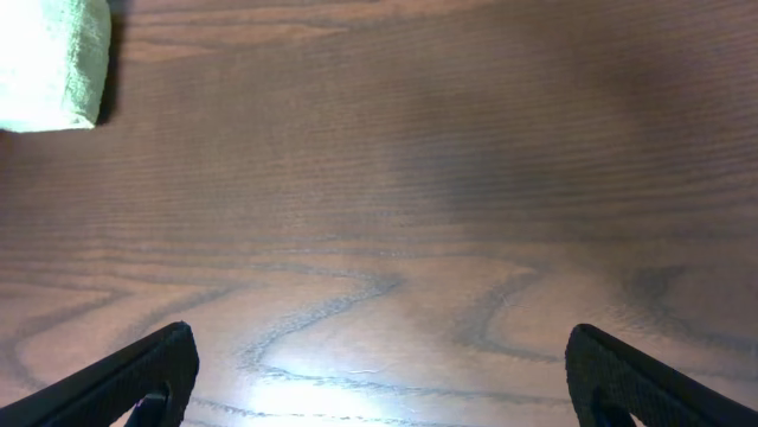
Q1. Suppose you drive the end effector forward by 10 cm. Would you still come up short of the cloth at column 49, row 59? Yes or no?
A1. yes

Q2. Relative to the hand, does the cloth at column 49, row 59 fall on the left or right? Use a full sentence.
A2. To bring the tool in line with the cloth at column 49, row 59, nudge it left.

